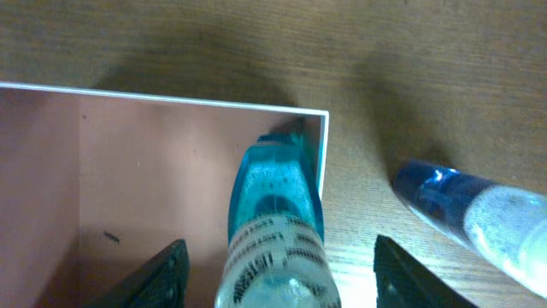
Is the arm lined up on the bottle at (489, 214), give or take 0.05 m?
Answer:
no
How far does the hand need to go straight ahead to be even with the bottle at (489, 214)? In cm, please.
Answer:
Around 4.7 cm to go.
